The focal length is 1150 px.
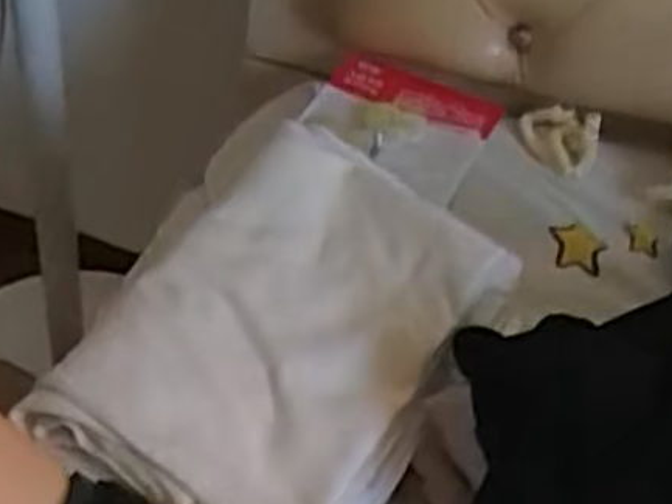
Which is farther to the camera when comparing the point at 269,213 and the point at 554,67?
the point at 554,67

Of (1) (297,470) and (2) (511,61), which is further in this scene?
(2) (511,61)

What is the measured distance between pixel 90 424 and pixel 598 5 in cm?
45.6

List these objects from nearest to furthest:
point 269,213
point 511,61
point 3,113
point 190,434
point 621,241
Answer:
point 190,434 → point 269,213 → point 621,241 → point 511,61 → point 3,113

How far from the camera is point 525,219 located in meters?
0.740

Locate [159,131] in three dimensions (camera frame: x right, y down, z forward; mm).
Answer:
(-159, -109, 1026)

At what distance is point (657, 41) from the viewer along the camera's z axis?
2.568ft

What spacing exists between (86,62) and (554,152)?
0.433m

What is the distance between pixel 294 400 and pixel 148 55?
47.1cm

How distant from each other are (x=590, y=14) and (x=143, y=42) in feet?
1.184

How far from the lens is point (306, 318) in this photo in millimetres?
583

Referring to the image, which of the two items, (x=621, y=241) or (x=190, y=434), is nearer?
(x=190, y=434)

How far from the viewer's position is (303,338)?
0.576m

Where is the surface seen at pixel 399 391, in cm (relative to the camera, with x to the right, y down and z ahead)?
(3.2, 7.1, 58.3)

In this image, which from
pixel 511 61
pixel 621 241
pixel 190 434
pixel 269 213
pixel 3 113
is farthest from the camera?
pixel 3 113

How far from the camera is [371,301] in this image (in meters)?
0.604

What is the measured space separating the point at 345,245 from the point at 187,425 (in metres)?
0.140

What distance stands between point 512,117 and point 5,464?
1.783 feet

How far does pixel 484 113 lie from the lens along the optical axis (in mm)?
819

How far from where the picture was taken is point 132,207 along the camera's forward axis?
3.778 feet

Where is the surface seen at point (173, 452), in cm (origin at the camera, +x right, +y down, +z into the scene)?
(-7.5, 9.2, 53.1)

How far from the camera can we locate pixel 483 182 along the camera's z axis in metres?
0.756

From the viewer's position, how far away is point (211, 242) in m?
0.598
